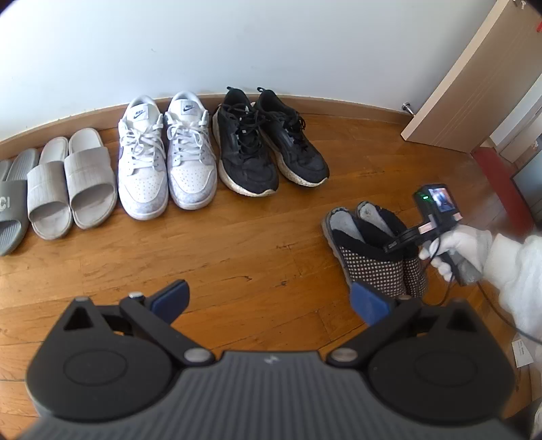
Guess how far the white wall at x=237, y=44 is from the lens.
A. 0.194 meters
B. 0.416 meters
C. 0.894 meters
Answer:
B.
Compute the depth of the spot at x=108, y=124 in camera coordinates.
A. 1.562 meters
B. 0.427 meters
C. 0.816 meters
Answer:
B.
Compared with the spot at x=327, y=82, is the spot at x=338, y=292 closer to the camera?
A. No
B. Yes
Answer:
B.
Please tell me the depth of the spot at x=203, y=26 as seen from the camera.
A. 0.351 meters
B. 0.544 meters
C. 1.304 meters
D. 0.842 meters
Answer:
A.
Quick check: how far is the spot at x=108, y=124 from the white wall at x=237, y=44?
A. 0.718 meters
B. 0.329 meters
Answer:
B.
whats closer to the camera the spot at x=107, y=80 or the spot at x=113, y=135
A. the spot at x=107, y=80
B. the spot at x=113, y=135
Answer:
A.
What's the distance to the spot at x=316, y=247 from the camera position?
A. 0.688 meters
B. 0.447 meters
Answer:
B.
